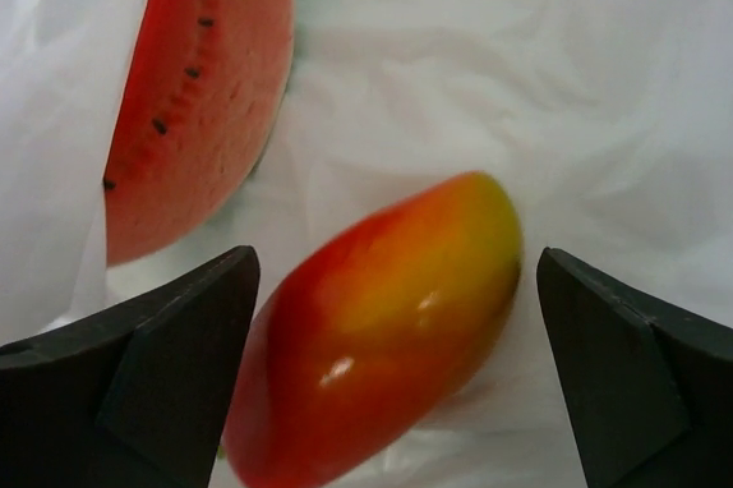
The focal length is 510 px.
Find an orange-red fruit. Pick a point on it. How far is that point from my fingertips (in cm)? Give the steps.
Where the fingertips would meet: pixel (396, 258), depth ≈ 14.9 cm
Orange-red fruit: pixel (376, 332), depth ≈ 12.5 cm
Ahead = object depth − fingertip depth = 12.5 − 14.9 = -2.4 cm
Right of the fingertips ≈ -0.5 cm
Down from the fingertips ≈ 1.5 cm
Straight-line distance = √(ahead² + right² + down²) = √((-2.4)² + (-0.5)² + 1.5²) = 2.9 cm
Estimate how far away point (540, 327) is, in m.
0.162
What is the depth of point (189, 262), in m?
0.209
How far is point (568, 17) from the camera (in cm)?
18.3
